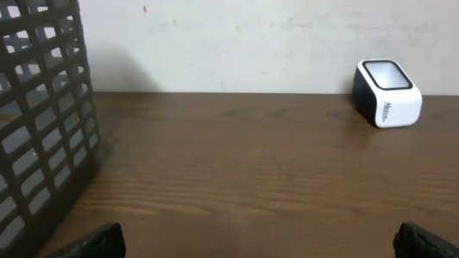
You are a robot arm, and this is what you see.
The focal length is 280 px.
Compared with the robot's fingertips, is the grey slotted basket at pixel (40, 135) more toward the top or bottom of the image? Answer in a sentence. The grey slotted basket at pixel (40, 135) is nearer the top of the image than the robot's fingertips.
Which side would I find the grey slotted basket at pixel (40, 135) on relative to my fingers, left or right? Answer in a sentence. Compared with the jaws, the grey slotted basket at pixel (40, 135) is off to the left.
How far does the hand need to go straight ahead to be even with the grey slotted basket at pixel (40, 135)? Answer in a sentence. The remaining forward travel before the fingers are even with the grey slotted basket at pixel (40, 135) is 16.0 cm.
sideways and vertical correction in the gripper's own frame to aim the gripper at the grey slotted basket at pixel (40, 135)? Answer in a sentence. It's 19.9 cm left and 3.6 cm down in the gripper's frame.
